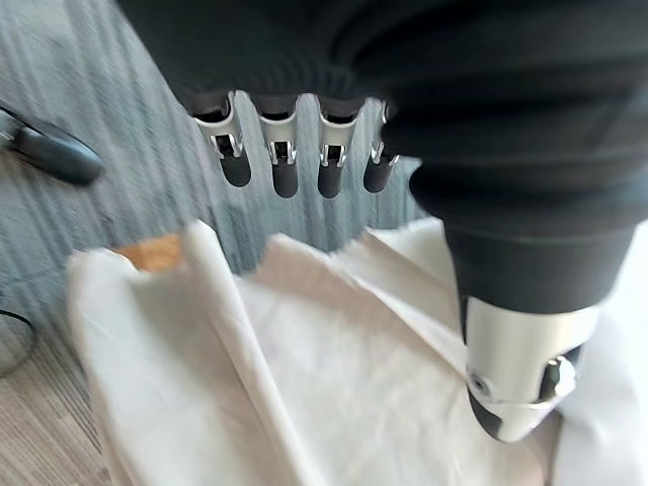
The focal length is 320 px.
Estimate the real-world distance between pixel x=437, y=74 and pixel x=67, y=360. In cm, please.
=> 64.5
Estimate the real-world distance between pixel x=601, y=440 and pixel x=106, y=233. In cm, please.
=> 61.9
Estimate the real-world distance between pixel x=53, y=97 and pixel x=222, y=135. In cm, please.
=> 47.0
